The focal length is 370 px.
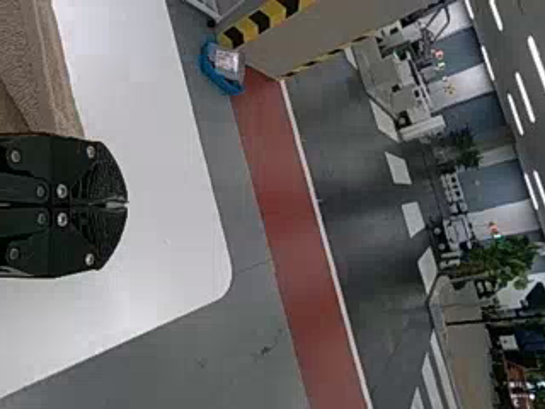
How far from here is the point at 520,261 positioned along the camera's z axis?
7.720 meters

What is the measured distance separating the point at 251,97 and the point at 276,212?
0.803 metres

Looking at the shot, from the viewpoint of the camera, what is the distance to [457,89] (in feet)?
41.736

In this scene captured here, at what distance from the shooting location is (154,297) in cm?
33.3

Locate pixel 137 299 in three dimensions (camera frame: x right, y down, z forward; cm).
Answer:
(-11.9, 8.3, 31.7)

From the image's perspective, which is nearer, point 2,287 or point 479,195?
point 2,287

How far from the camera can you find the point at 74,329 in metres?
0.262

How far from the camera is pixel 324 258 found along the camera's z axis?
289.0 cm

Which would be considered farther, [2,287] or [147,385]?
[147,385]

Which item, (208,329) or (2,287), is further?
(208,329)

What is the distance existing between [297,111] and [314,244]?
121.4 centimetres

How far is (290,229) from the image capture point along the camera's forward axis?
2531mm

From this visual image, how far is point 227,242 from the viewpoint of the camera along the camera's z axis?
1842 mm

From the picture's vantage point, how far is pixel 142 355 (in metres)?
1.241

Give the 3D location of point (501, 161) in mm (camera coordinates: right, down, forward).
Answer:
(7549, -1437, 12614)

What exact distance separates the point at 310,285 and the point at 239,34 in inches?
66.06

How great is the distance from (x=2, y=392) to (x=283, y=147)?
262.9cm
